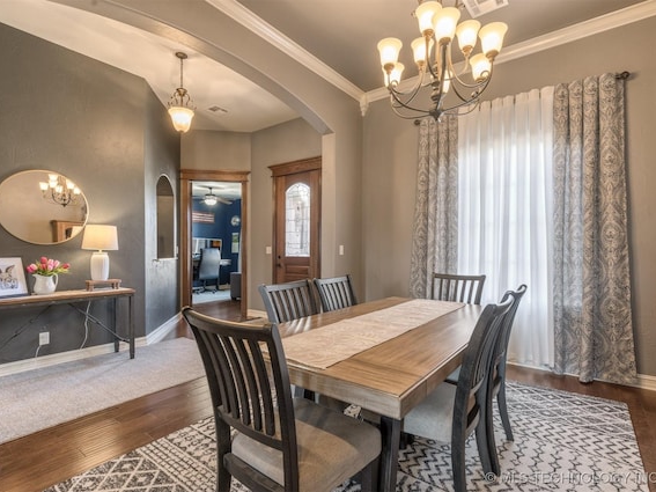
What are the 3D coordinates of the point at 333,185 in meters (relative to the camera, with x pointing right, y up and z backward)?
(0.07, 0.70, -3.98)

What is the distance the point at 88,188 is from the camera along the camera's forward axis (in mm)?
3547

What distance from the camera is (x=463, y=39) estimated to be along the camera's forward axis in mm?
1905

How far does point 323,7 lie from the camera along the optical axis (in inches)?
109

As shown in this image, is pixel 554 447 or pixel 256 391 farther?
pixel 554 447

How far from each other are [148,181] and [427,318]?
3.69 m

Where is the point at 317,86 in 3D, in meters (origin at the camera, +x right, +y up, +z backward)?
(-0.11, 1.71, -3.68)

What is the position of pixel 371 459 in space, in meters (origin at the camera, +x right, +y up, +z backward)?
(0.16, -0.79, -1.27)

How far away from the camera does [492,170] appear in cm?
340

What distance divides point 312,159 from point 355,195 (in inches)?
40.2

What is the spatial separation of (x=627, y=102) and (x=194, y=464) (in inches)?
160

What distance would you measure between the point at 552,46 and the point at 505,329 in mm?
2900

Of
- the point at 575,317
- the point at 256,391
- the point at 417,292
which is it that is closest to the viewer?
the point at 256,391

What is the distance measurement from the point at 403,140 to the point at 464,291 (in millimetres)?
2004

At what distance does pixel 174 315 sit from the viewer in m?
5.15

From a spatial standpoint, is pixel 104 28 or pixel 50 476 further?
pixel 104 28

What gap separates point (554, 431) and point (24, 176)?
465 centimetres

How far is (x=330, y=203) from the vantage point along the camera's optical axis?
402cm

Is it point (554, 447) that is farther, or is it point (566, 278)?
point (566, 278)

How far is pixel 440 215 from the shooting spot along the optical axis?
3.64m

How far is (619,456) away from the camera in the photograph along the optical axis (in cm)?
187

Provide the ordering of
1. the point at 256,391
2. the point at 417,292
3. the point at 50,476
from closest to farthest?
1. the point at 256,391
2. the point at 50,476
3. the point at 417,292

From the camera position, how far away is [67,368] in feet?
10.4
